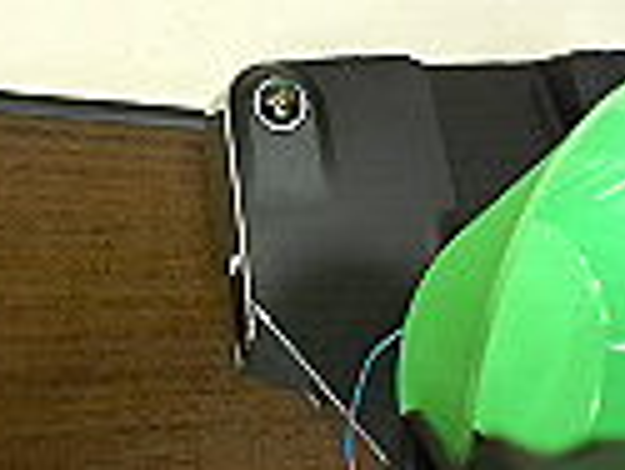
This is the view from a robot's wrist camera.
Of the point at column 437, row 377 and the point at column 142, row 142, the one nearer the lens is the point at column 437, row 377.
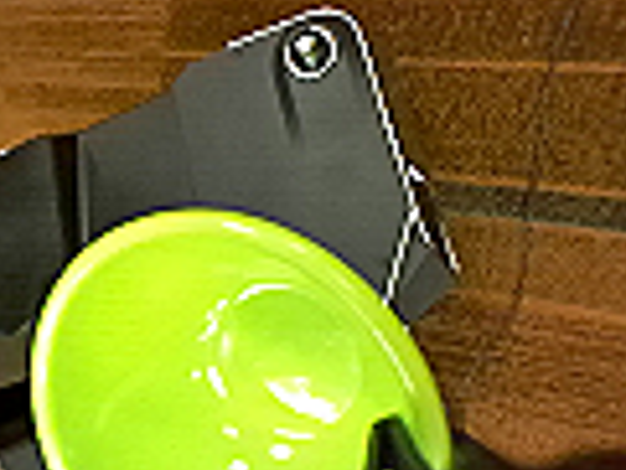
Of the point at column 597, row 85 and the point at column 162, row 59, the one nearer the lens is the point at column 597, row 85.
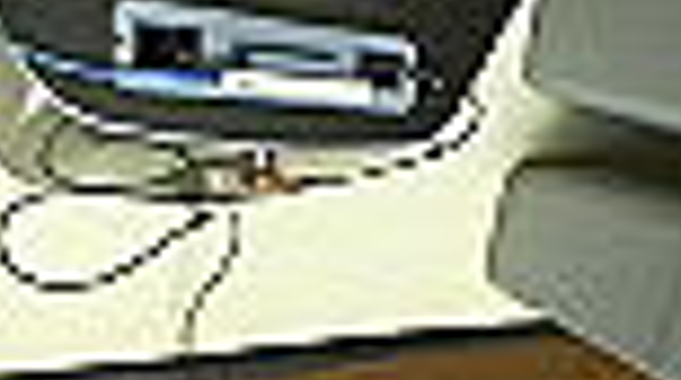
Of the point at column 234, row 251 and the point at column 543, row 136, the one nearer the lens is the point at column 234, row 251.
